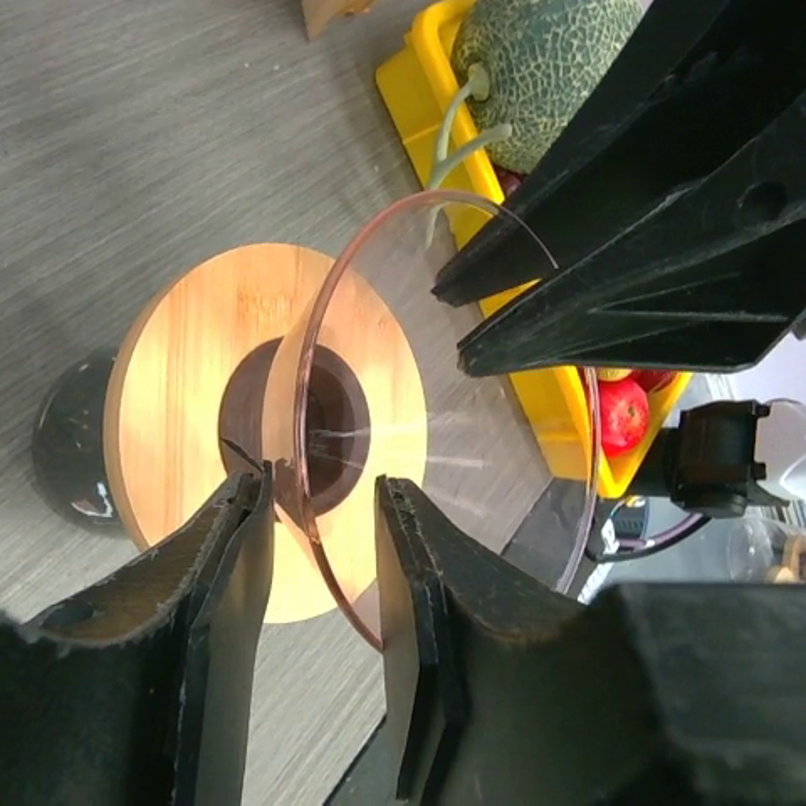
What is the projected distance from the fingertips to the round orange-brown wooden collar along the approach direction (centimeters)? about 7.1 centimeters
Compute the distance along the gripper's forward axis from the finger tips to the melon at 546,51. (in centimeters) about 29.3 centimeters
I need to line up with the yellow fruit tray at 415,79. How far sideways (centimeters)? right 5.6 centimeters
am I lined up on the round orange-brown wooden collar to within 1.4 centimeters
True or false? false
